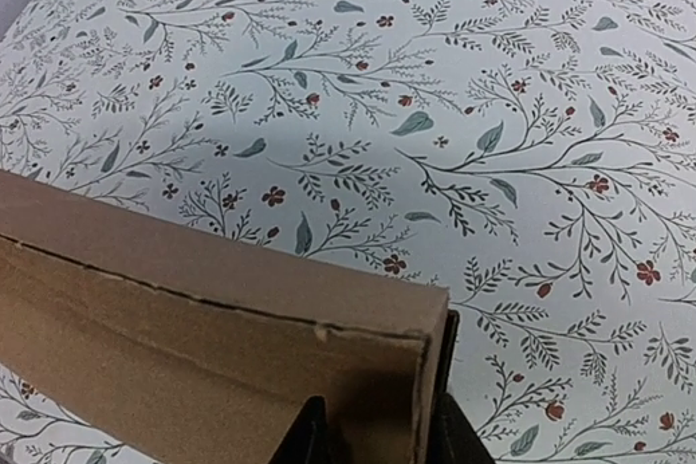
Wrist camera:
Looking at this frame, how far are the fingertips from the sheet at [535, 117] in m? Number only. 0.30
